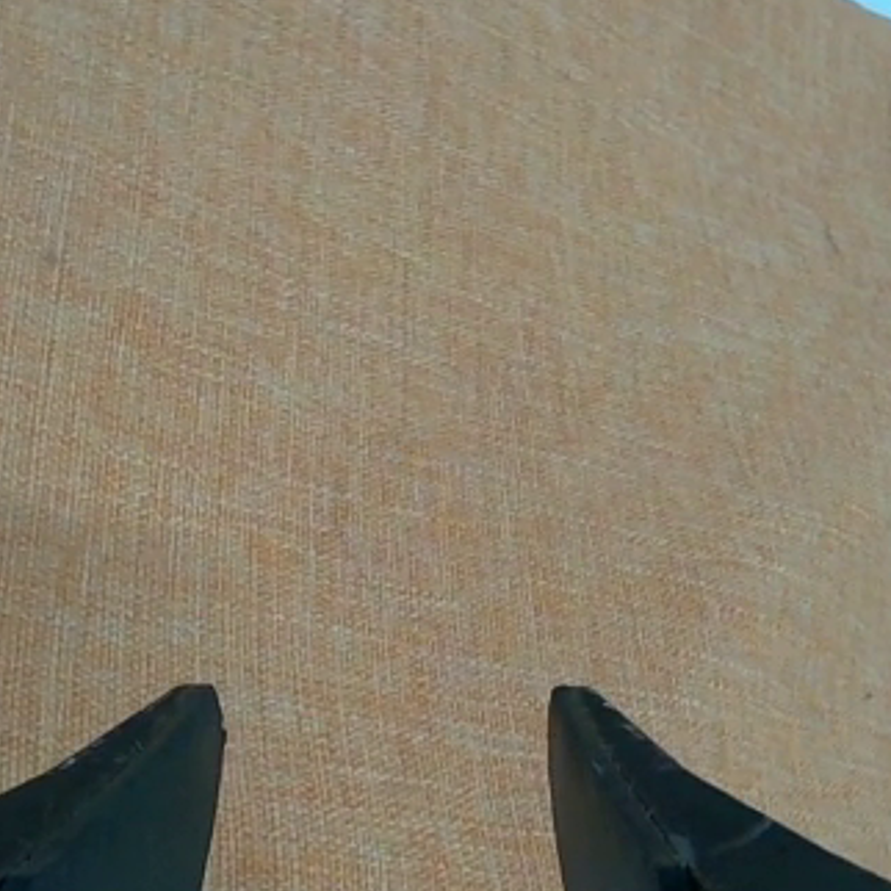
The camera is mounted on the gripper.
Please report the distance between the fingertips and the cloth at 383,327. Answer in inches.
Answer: 6.2 inches.
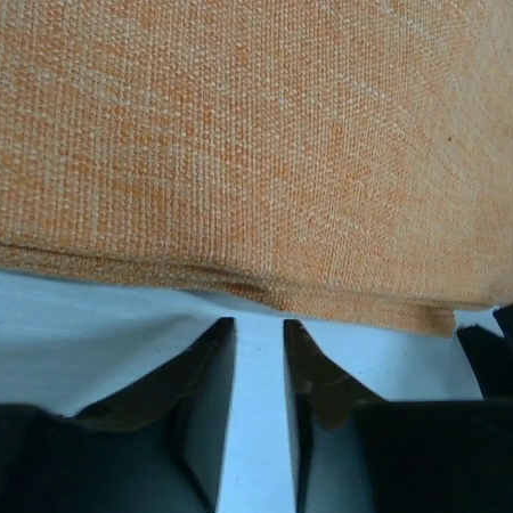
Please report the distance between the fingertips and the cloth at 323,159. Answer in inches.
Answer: 2.4 inches.
